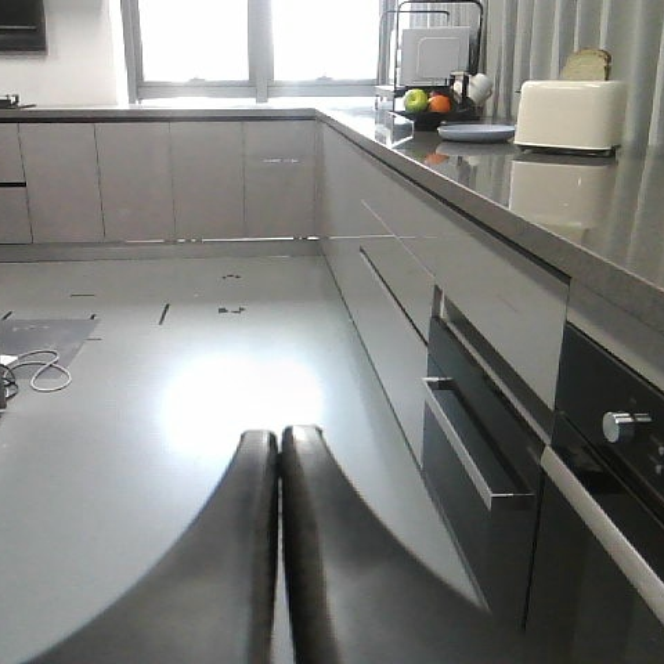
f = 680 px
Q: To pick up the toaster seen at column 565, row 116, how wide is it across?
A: It's about 14.3 centimeters across.
